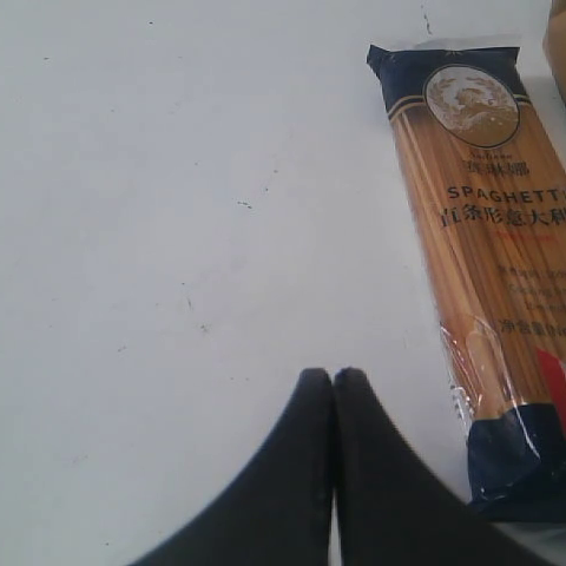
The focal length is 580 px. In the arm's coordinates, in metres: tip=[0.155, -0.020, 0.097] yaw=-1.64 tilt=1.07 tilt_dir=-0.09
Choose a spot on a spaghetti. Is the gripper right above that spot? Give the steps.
Spaghetti: at (502, 258)
Where the gripper would land: (315, 557)
Error right in the picture: about 0.069 m
Error up in the picture: about 0.092 m
Picture right, in the arm's axes = (cos(yaw), sin(yaw)) = (cos(-1.64), sin(-1.64)) = (-0.069, -0.998)
Picture up, in the arm's axes = (-sin(yaw), cos(yaw)) = (0.998, -0.069)
Move = error right * picture right + error up * picture up = 0.069 * (-0.069, -0.998) + 0.092 * (0.998, -0.069) = (0.087, -0.075) m
Goal = tip + move = (0.155, -0.020) + (0.087, -0.075) = (0.242, -0.095) m
Distance to move = sqrt(0.087^2 + (-0.075)^2) = 0.115 m
Lined up (within 0.02 m)? 0.115 >= 0.02, so no
